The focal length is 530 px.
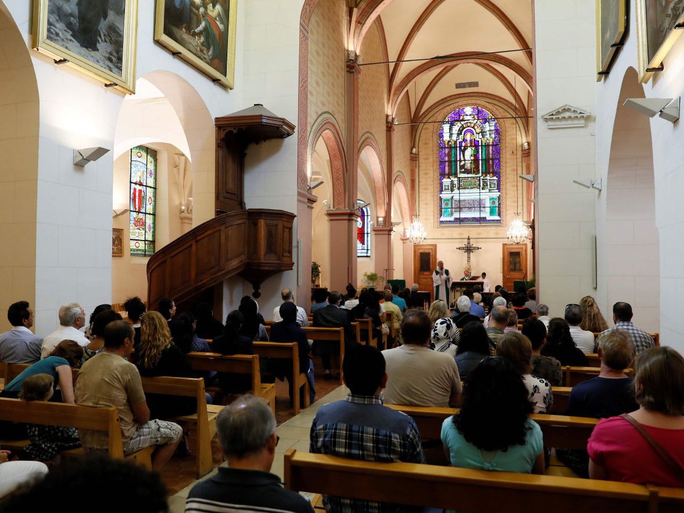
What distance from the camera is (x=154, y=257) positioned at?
825 centimetres

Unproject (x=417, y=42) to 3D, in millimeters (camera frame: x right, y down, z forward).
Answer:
(2535, -7176, 17875)

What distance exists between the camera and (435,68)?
1938 cm

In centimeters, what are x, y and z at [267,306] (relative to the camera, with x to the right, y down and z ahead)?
(-143, 95, 1014)

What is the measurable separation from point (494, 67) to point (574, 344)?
18253 mm

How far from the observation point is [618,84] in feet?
22.3

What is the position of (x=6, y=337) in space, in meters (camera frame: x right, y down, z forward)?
(-2.68, 0.64, 4.25)

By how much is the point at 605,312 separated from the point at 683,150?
15.1ft

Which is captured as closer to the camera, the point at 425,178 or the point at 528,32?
the point at 528,32

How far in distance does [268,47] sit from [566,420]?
30.8 ft

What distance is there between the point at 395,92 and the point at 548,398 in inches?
669

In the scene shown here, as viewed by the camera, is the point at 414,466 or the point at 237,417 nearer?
the point at 237,417

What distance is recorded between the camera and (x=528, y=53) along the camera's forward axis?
16609mm

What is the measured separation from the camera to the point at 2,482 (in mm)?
2090

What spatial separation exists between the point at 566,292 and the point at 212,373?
21.7 ft

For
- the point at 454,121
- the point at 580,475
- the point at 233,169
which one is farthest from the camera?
the point at 454,121

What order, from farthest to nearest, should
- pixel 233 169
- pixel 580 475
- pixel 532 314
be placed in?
pixel 233 169 > pixel 532 314 > pixel 580 475

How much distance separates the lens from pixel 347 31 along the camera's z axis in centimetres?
1327

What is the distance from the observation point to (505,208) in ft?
73.4

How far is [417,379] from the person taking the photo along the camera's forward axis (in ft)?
10.2

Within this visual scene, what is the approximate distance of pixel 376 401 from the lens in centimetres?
223

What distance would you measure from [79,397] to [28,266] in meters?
3.46

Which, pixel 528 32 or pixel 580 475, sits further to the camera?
pixel 528 32
